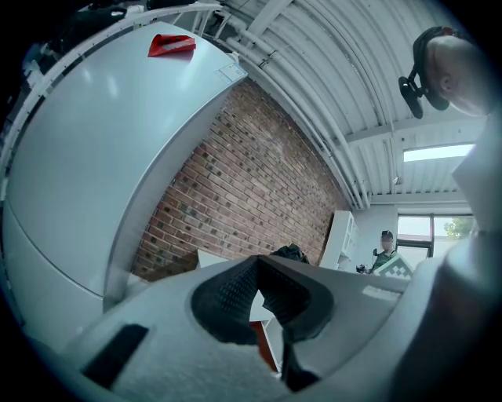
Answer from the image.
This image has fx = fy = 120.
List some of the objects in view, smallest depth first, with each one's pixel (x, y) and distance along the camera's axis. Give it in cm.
black bag: [292, 252]; 23.4 cm
white shelf cabinet: [343, 232]; 150.7 cm

